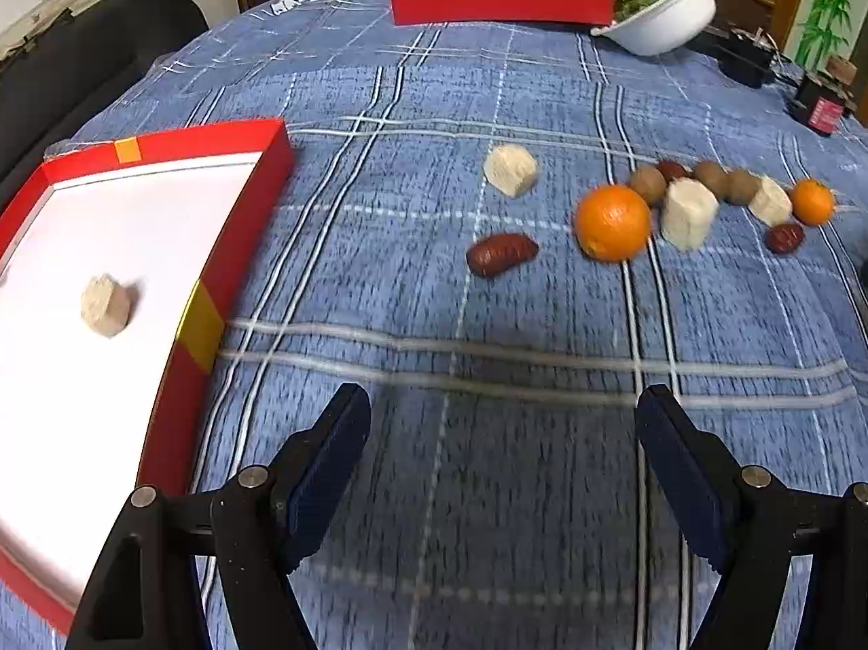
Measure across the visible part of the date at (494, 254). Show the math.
True size ≈ 2.9 cm
Opposite edges: (468, 267), (530, 238)
Apparent size = sqrt((530 - 468)^2 + (267 - 238)^2) = 68 px
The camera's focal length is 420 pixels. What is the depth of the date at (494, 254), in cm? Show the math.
Distance = focal length * true size / apparent size = 420 * 2.9 / 68 = 17.9 cm
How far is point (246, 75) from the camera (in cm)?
29.8
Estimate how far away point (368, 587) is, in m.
0.097
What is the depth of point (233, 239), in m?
0.153
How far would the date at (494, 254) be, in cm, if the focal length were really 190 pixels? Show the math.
Distance = focal length * true size / apparent size = 190 * 2.9 / 68 = 8.1 cm
